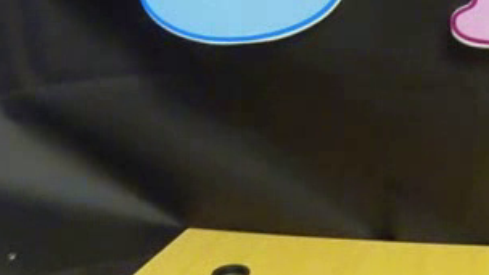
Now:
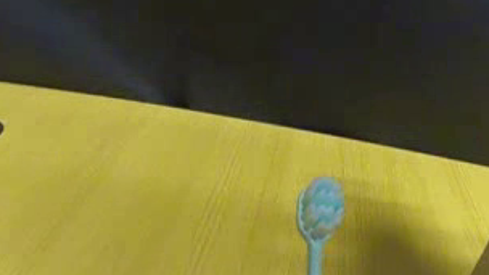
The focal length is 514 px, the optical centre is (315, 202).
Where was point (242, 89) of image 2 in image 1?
[440, 217]
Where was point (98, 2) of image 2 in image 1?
[316, 159]
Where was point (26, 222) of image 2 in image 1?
out of view
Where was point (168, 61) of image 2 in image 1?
[378, 201]
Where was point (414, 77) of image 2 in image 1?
out of view
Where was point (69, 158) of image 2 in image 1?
out of view
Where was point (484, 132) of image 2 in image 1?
out of view
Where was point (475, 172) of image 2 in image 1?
out of view
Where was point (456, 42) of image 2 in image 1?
out of view
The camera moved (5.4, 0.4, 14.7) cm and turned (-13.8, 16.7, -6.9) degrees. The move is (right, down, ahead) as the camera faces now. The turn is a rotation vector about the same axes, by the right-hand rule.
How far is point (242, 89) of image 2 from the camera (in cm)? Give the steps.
Same point in image 1: (440, 217)
Lens distortion: too large to triangulate
Estimated depth ≈ 54.2 cm
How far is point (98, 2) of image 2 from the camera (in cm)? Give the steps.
Same point in image 1: (316, 159)
Lens distortion: too large to triangulate
Estimated depth ≈ 45.7 cm
